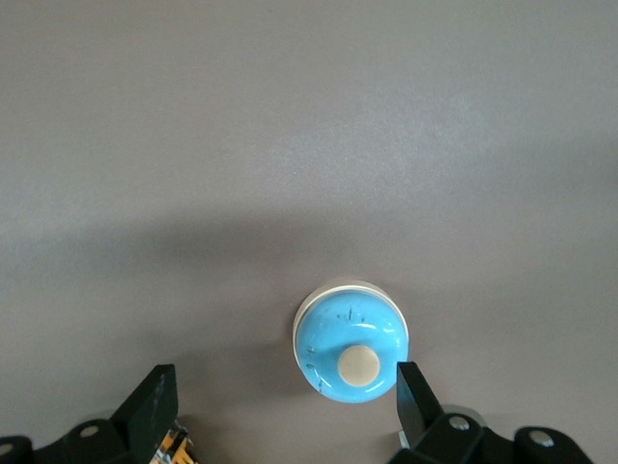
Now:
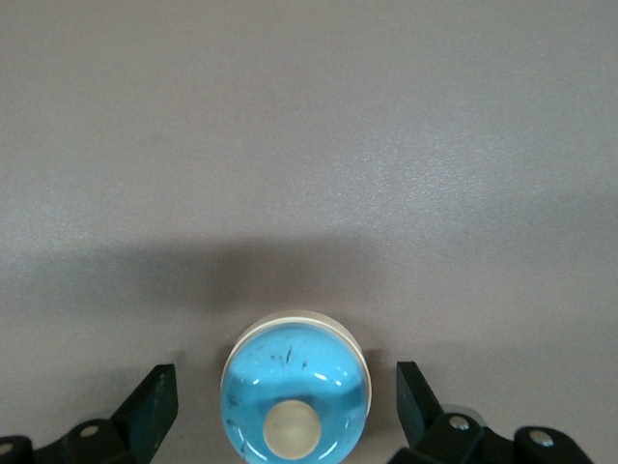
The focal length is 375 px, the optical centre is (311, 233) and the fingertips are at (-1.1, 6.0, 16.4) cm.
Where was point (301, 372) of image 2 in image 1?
[360, 325]
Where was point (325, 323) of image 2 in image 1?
[370, 288]
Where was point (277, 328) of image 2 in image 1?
[335, 294]
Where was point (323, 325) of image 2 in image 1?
[369, 289]
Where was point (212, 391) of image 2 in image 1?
[286, 345]
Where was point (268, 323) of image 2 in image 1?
[327, 291]
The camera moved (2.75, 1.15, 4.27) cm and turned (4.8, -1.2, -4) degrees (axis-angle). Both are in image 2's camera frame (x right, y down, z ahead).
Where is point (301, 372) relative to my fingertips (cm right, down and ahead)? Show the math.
In image 1: (360, 325)
Lens distortion: small
Corrected for the turn = (360, 325) rotated by (-4.8, 1.2, 4) degrees = (361, 363)
Shift in x = 361 − 301 = 60 px
Pixels from centre = 361 − 311 = 50 px
Depth = (focal length × move right − pixels from centre × move ahead) ÷ shift = (375 × 2.75 − 50 × 4.27) ÷ 60 = (1031.25 − 213.5) ÷ 60 = 817.75 ÷ 60 = 13.6 cm
Right of the camera = (x − centre x) × depth ÷ focal length = (301 − 311) × 13.6 ÷ 375 = -0.4 cm
Down from the camera = (y − centre y) × depth ÷ focal length = (372 − 233) × 13.6 ÷ 375 = 5.0 cm
Offset = (right, down, depth) − fingertips = (-0.4, 5.0, 13.6) − (-1.1, 6.0, 16.4) = (0.7, -1.0, -2.8) cm
Is that point where the fingertips would close? maybe
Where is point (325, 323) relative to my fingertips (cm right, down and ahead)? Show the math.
In image 1: (370, 288)
Lens distortion: small
Corrected for the turn = (370, 288) rotated by (-4.8, 1.2, 4) degrees = (374, 325)
Shift in x = 374 − 325 = 49 px
Pixels from centre = 374 − 311 = 63 px
Depth = (focal length × move right − pixels from centre × move ahead) ÷ shift = (375 × 2.75 − 63 × 4.27) ÷ 49 = (1031.25 − 269.01) ÷ 49 = 762.24 ÷ 49 = 15.6 cm
Right of the camera = (x − centre x) × depth ÷ focal length = (325 − 311) × 15.6 ÷ 375 = 0.6 cm
Down from the camera = (y − centre y) × depth ÷ focal length = (323 − 233) × 15.6 ÷ 375 = 3.7 cm
Offset = (right, down, depth) − fingertips = (0.6, 3.7, 15.6) − (-1.1, 6.0, 16.4) = (1.7, -2.3, -0.8) cm
Is that point where the fingertips would close? no
